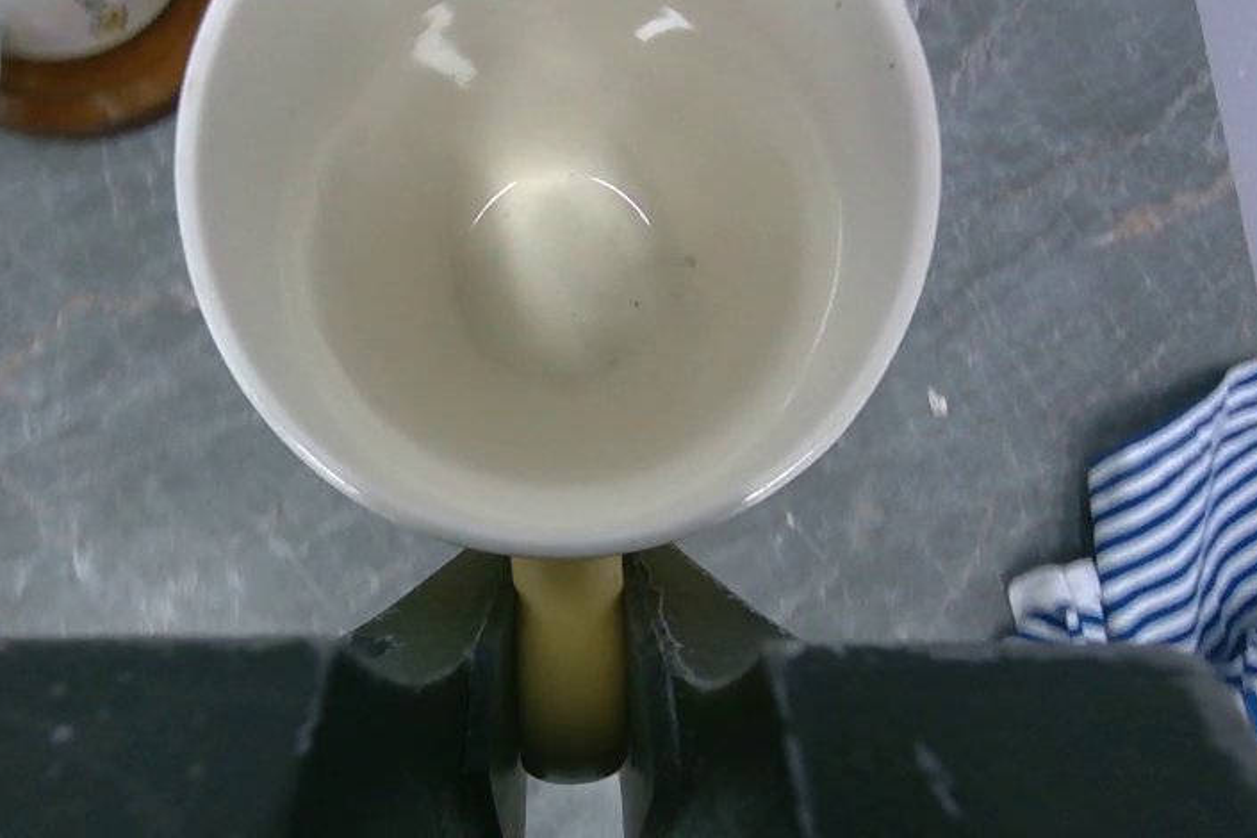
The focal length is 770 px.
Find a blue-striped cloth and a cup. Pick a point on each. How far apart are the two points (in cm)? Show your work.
Blue-striped cloth: pixel (1206, 578), depth ~ 27.5 cm
Cup: pixel (592, 141), depth ~ 12.3 cm
Offset across the image ~ 24.6 cm
Depth offset = 27.5 - 12.3 = 15.2 cm
Distance = sqrt(offset across the image**2 + depth offset**2) = sqrt(24.6**2 + 15.2**2) = 28.9 cm
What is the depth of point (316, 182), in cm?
9.5
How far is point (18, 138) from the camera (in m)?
0.236
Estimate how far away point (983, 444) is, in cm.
28.4
